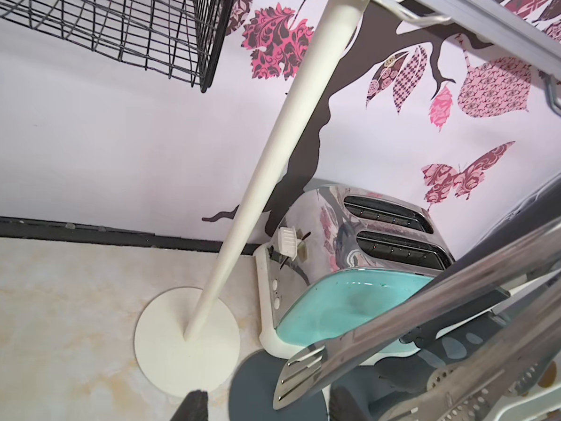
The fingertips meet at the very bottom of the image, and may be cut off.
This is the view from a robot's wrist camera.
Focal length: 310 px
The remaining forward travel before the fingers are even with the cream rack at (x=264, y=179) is 15.9 centimetres.
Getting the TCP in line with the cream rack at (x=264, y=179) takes 0.0 centimetres right and 1.4 centimetres up.
